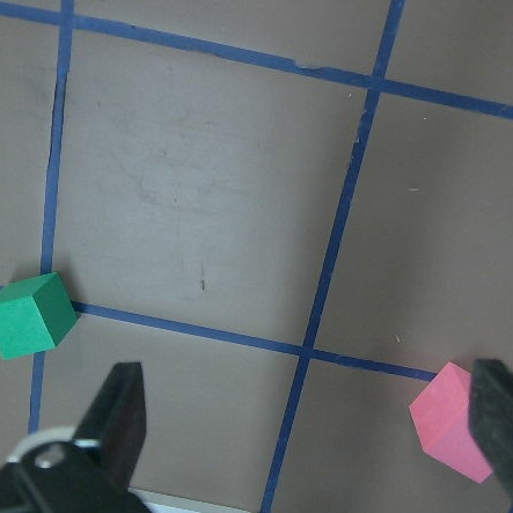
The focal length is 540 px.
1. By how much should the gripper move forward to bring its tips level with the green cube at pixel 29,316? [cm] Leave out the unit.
26.0
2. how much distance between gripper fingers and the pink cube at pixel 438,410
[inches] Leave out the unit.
13.5
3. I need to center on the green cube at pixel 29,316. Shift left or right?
left
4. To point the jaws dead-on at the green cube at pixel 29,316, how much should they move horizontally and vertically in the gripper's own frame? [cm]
left by 20.8, down by 7.9
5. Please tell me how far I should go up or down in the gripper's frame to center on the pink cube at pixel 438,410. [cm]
down by 16.4
